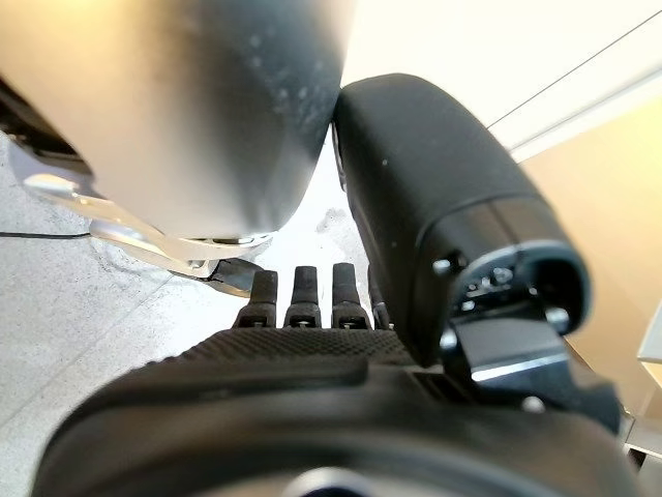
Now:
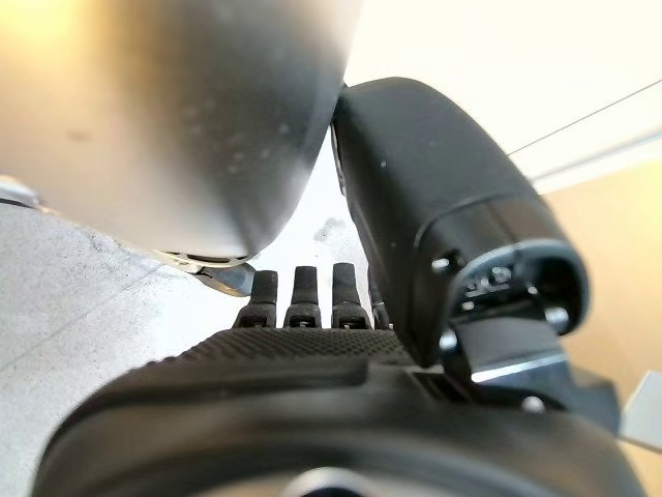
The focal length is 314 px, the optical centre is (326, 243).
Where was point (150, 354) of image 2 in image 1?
hidden
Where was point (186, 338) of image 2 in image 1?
hidden
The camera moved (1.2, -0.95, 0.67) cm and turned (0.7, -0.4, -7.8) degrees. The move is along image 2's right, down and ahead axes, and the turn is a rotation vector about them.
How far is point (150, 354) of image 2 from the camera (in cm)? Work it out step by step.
In image 1: hidden, so can't triangulate
Depth by eye ≈ 51.2 cm
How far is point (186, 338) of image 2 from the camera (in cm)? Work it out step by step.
In image 1: hidden, so can't triangulate
Depth by eye ≈ 52.8 cm
